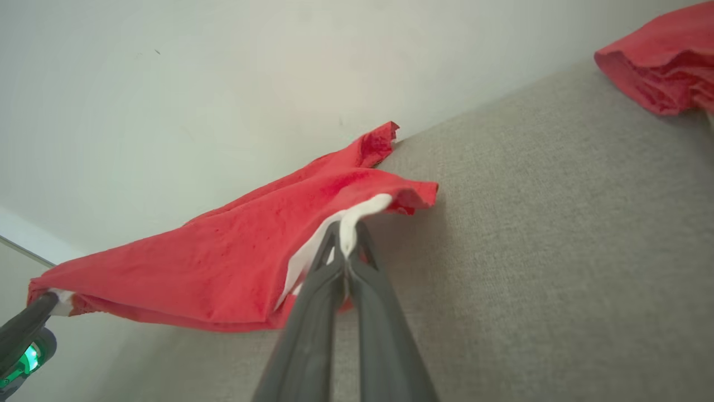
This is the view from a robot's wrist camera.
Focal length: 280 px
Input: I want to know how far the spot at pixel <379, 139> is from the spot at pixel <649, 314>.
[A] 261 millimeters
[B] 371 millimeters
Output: [A] 261 millimeters
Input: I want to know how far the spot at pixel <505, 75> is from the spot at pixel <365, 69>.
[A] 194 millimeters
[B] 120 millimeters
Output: [A] 194 millimeters
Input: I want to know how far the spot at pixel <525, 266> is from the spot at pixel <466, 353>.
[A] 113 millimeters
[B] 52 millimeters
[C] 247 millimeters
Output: [B] 52 millimeters
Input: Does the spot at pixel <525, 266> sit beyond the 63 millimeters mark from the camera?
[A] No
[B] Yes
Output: [B] Yes
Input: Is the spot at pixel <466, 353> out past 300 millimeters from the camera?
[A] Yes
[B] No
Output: [B] No
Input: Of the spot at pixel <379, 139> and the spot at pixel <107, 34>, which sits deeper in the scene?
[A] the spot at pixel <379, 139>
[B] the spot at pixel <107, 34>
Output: [B] the spot at pixel <107, 34>
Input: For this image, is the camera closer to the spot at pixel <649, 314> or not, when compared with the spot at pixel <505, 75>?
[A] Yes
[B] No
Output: [A] Yes
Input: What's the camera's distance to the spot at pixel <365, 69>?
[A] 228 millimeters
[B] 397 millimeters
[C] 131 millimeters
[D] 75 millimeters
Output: [B] 397 millimeters
